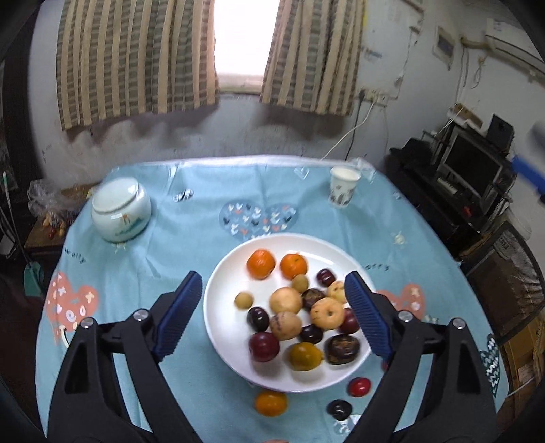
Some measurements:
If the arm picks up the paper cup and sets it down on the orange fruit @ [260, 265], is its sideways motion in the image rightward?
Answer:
no
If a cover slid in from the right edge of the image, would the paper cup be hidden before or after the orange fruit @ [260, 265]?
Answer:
before
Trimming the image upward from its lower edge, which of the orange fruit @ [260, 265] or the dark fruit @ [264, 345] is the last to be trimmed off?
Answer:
the orange fruit
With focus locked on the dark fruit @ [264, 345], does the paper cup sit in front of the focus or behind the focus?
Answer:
behind the focus
